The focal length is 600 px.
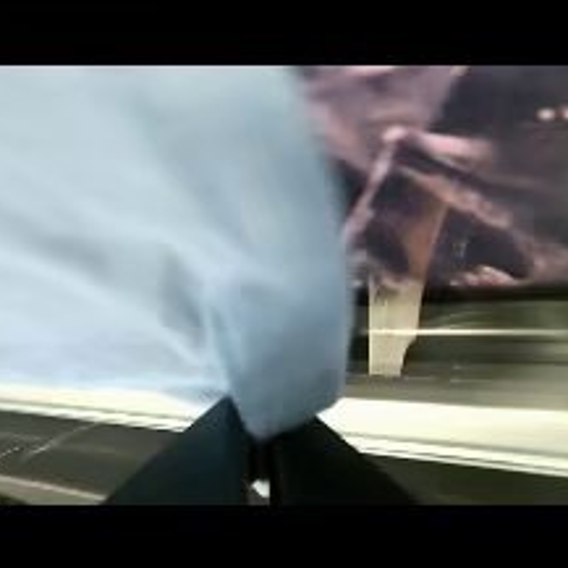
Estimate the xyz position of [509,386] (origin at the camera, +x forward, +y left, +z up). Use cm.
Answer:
(16.9, -6.2, -2.8)

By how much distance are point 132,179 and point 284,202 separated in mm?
37

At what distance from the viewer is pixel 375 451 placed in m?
0.22

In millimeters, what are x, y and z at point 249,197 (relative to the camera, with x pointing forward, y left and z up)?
(136, 8, 19)

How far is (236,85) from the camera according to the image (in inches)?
4.36

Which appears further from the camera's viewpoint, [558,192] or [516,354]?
[516,354]

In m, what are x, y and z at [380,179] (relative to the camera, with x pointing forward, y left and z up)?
(0.120, -0.019, 0.020)

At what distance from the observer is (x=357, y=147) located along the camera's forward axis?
11.5cm

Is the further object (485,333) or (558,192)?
(485,333)

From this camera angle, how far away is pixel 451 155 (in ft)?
0.36

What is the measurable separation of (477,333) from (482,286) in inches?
0.82

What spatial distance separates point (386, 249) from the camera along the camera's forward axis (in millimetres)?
138

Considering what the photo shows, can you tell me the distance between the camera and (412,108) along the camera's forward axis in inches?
4.11

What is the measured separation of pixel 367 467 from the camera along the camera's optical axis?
0.491 ft

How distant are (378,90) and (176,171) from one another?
0.05 metres

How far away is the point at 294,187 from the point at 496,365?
7.8 centimetres

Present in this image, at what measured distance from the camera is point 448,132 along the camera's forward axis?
0.11 metres

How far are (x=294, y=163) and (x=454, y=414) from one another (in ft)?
0.35

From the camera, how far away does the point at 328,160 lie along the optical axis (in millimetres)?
120

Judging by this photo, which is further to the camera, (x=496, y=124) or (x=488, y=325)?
(x=488, y=325)

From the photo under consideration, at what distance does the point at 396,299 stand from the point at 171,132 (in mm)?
68
